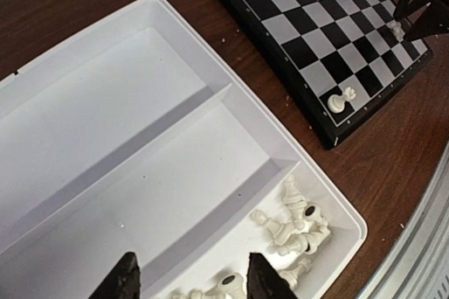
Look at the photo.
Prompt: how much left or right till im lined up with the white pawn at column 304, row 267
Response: 8.8 cm right

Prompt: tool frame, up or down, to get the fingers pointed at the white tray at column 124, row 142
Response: down

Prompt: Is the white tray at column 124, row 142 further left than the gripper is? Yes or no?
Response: yes

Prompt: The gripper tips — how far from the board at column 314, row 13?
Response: around 30.2 cm

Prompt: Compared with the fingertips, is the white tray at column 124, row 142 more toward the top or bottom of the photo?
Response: top

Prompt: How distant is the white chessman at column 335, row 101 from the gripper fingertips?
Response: around 21.5 cm

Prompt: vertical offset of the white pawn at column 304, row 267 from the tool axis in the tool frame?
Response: 10.6 cm down

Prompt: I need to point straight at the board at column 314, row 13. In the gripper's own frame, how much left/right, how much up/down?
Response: 13.7 cm right / 6.7 cm up

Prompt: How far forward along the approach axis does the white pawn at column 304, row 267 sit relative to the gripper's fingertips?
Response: around 7.0 cm

